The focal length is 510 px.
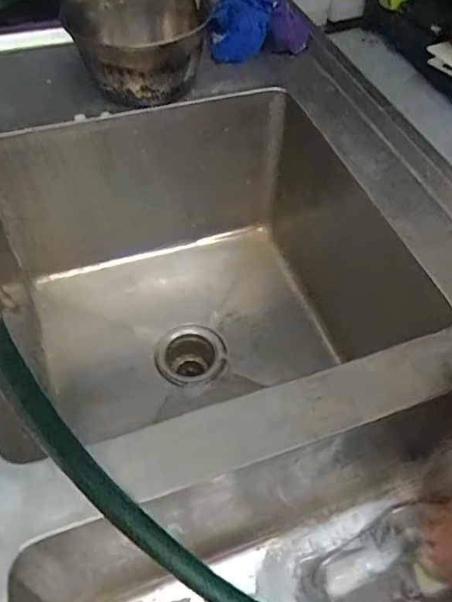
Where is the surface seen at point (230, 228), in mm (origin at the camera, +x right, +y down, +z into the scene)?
(9, -145, 1021)

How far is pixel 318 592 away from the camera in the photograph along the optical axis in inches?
25.05

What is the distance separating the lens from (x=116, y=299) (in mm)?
896

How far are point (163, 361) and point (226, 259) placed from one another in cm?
23.1

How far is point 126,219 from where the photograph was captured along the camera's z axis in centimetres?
90.7

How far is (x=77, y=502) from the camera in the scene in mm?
407

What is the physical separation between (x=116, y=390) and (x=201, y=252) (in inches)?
11.59

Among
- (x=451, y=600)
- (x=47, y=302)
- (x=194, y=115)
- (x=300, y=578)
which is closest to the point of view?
(x=451, y=600)

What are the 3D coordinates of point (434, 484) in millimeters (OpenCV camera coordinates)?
(260, 228, 643)

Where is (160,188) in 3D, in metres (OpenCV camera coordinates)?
(-0.113, -0.195, 0.881)

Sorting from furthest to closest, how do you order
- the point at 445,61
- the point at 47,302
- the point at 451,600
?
the point at 445,61 → the point at 47,302 → the point at 451,600

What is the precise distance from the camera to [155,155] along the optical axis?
81.6 cm

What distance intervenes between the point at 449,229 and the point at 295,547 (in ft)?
1.463

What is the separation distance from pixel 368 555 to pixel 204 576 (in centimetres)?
33.2

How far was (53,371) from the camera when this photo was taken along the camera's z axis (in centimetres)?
80.7

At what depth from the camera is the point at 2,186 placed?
747 millimetres

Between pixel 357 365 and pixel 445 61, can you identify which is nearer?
pixel 357 365

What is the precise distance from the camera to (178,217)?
95.0 cm

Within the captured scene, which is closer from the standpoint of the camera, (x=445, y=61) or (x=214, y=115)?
(x=214, y=115)

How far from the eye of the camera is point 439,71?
2.417m

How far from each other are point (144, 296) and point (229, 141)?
30.3cm

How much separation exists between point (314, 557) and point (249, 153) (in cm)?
63.4

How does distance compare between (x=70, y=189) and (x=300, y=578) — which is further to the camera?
(x=70, y=189)
